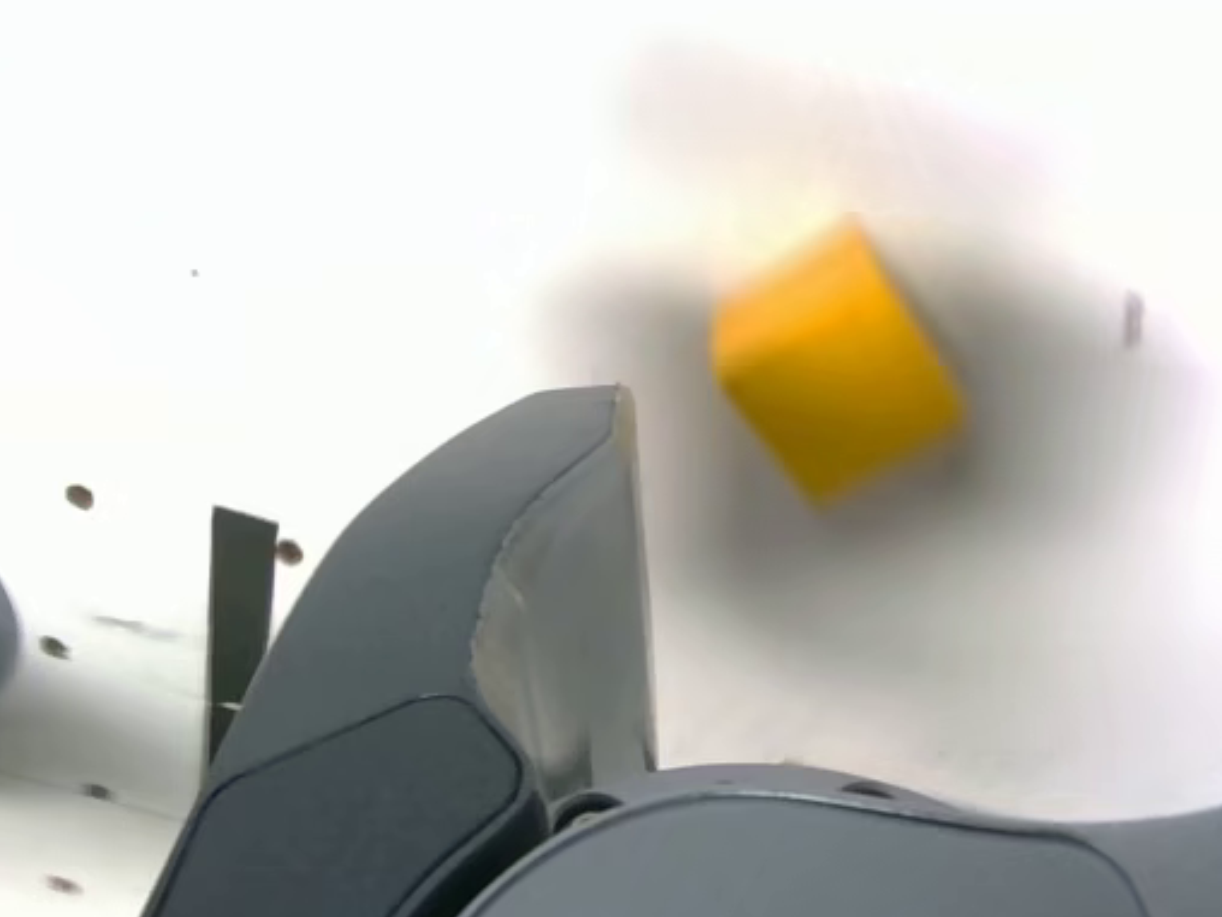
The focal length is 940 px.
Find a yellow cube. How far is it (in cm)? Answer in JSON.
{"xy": [838, 364], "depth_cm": 19.5}
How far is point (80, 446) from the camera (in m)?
0.269
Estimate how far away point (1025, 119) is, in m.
0.203
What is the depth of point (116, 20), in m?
0.209
